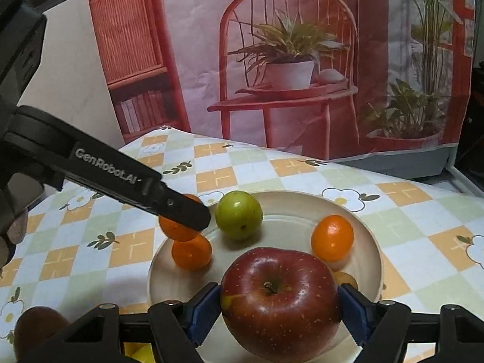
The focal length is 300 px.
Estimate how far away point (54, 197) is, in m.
0.42
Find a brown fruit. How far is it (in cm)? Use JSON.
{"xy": [35, 327], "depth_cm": 15.7}
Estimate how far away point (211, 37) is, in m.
0.68
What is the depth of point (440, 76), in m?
0.86
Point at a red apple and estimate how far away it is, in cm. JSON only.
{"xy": [280, 303], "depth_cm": 11.6}
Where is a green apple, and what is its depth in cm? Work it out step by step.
Location: (239, 214)
Edges: (223, 196), (255, 235)
Size in the image = √((255 − 223)² + (235 − 196)²) = 50 px
Actual size ≈ 4.9 cm
Depth = focal length × actual size / size in the image = 300 × 4.9 / 50 = 29.4 cm
